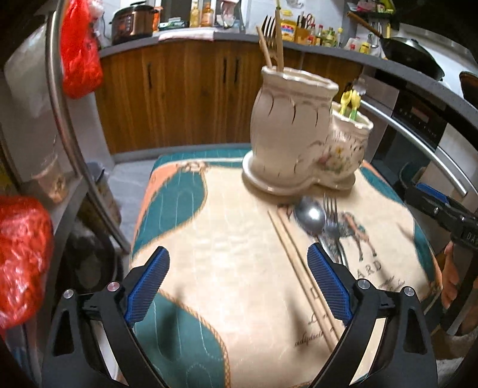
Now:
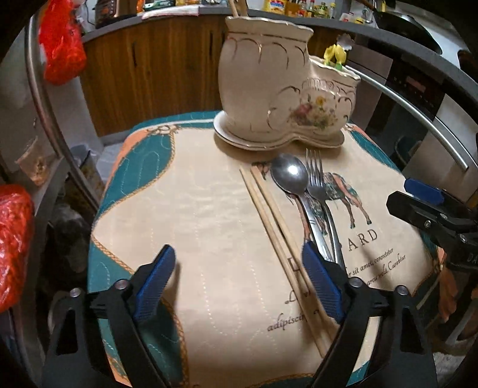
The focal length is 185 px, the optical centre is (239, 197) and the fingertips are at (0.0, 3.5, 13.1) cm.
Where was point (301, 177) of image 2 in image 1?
[320, 219]
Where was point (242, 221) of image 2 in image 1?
[272, 258]
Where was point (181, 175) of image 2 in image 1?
[215, 214]
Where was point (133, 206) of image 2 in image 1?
[173, 243]
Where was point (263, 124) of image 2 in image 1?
[290, 172]
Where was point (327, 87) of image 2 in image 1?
[345, 137]
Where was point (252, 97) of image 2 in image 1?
[283, 149]
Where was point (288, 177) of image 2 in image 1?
[309, 219]
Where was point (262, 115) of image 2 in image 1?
[290, 165]
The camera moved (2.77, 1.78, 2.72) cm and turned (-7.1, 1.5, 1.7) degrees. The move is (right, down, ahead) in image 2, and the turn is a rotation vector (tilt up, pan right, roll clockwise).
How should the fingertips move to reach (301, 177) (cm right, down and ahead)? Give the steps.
Same point in image 1: (320, 219)
Lens distortion: too large to triangulate
Estimated depth ≈ 18.1 cm
Right of the camera ≈ 6.3 cm
Down from the camera ≈ -2.1 cm
Offset = (right, down, depth) - fingertips = (6.3, -2.1, 18.1) - (0.0, 3.5, 13.1) = (6.3, -5.6, 5.0) cm
Would closing now pinch that exact spot? no
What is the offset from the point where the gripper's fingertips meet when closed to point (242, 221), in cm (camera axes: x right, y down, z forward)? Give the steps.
Same point in image 1: (272, 258)
Lens distortion: too large to triangulate
Estimated depth ≈ 15.6 cm
Right of the camera = (x - centre x) · depth / focal length = (242 - 239) · 15.6 / 185 = 0.3 cm
Down from the camera = (y - centre y) · depth / focal length = (221 - 197) · 15.6 / 185 = 2.0 cm
Offset = (right, down, depth) - fingertips = (0.3, 2.0, 15.6) - (0.0, 3.5, 13.1) = (0.3, -1.5, 2.5) cm
Would closing now pinch that exact spot? no
